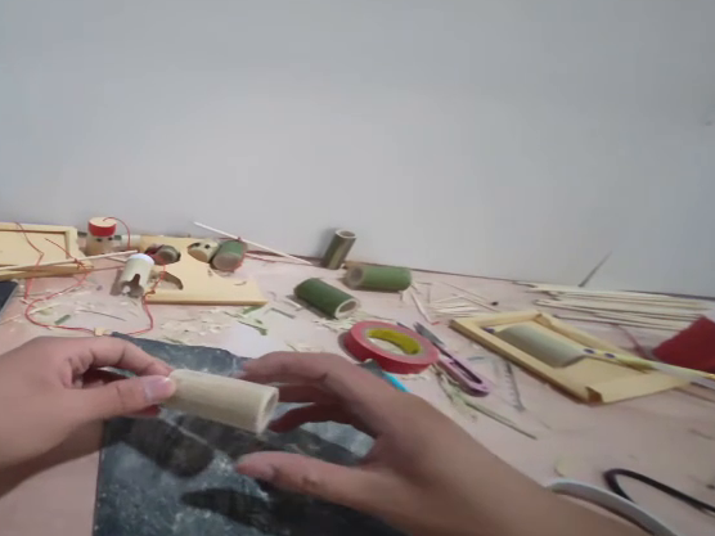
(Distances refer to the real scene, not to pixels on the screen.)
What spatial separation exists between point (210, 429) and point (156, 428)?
3.7 cm

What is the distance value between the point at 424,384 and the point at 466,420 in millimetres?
42

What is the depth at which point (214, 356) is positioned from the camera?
0.33m

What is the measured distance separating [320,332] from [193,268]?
16.3cm

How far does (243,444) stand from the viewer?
0.26 metres

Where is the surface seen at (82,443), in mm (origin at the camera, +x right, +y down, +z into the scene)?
(-149, 144, 202)

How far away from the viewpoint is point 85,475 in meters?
0.19

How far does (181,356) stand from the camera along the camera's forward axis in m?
0.32

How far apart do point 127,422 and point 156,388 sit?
72 mm

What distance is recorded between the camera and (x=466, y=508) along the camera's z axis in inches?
8.21

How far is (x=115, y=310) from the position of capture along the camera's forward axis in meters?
0.34

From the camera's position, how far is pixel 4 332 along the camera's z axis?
251 millimetres

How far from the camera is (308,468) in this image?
0.661 feet

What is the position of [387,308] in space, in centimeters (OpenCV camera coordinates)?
(3.1, 6.1, 53.5)

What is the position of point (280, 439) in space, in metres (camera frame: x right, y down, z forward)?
(-0.042, 0.152, 0.280)

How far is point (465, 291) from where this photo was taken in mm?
651

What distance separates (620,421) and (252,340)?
0.29 meters
